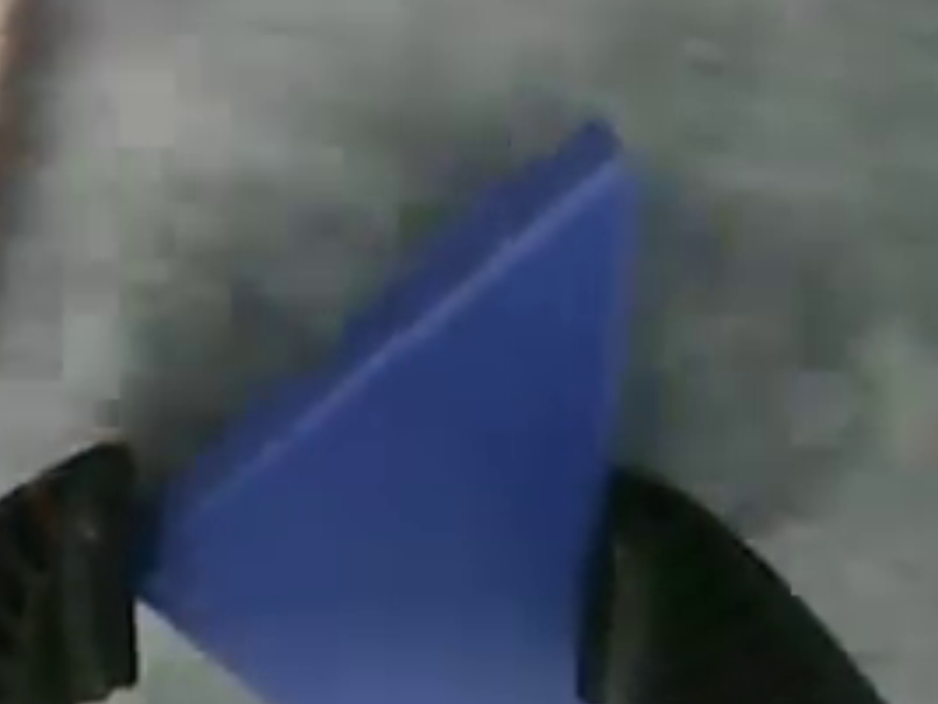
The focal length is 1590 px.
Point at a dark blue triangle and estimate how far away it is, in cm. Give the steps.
Position in the image: (428, 579)
Edge pixels: (170, 483), (606, 524)
Size in the image = √((606 − 170)² + (524 − 483)²) = 438 px
Actual size ≈ 3.1 cm
Distance = focal length × actual size / size in the image = 1590 × 3.1 / 438 = 11.3 cm
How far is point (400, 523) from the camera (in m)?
0.111
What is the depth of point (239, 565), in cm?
11.3
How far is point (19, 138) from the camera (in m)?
0.111
